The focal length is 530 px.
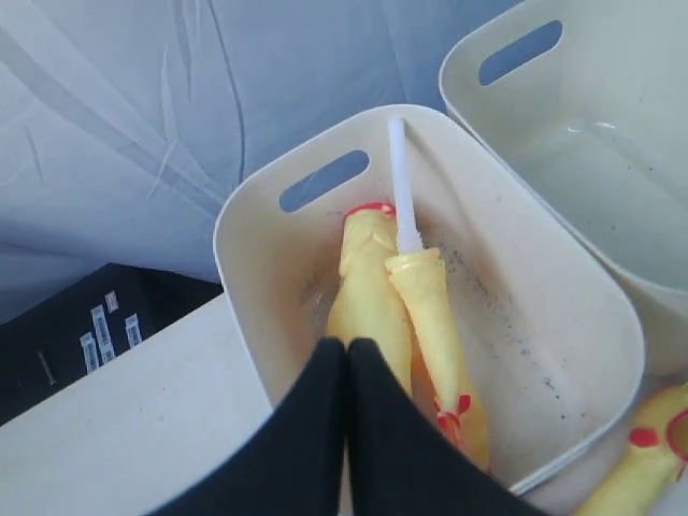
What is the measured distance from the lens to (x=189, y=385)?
461mm

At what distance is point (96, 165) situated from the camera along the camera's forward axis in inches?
20.83

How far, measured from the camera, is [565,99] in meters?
0.475

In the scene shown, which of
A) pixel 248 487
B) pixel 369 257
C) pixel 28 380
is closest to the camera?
pixel 248 487

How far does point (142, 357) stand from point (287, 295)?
16.4 centimetres

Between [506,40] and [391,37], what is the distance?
17.4 centimetres

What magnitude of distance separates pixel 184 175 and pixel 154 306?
11.19 inches

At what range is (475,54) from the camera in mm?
404

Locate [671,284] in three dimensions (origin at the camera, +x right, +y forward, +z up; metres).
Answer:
(0.243, 0.395, -0.037)

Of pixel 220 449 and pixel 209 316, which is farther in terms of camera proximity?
pixel 209 316

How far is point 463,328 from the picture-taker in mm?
417

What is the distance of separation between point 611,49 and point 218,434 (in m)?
0.445

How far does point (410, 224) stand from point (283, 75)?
25.6 centimetres

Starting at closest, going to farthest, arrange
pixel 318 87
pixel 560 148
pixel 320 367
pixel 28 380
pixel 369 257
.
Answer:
pixel 320 367 < pixel 369 257 < pixel 560 148 < pixel 318 87 < pixel 28 380

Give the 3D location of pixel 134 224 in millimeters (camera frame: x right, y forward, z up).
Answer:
(-242, 621, 11)

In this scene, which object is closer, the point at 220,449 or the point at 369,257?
the point at 369,257

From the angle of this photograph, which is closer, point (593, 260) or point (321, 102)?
point (593, 260)

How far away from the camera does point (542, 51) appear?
453mm

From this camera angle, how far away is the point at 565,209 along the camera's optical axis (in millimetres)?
451

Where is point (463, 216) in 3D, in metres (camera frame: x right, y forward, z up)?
(0.092, 0.401, 0.013)

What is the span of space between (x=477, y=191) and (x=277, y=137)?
11.49 inches

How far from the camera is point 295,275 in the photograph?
44.1 cm

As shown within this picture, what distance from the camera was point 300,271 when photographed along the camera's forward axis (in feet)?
1.459
